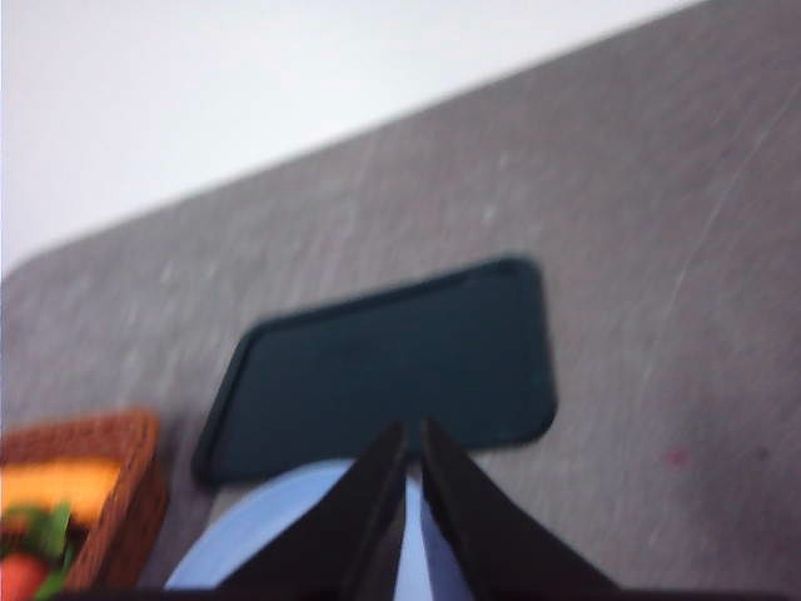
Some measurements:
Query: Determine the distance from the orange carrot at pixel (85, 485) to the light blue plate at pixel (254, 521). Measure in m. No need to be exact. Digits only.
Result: 0.13
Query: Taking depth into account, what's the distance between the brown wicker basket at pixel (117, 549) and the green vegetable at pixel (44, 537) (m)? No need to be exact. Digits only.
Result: 0.07
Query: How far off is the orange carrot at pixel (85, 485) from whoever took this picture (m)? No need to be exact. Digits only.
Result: 0.39
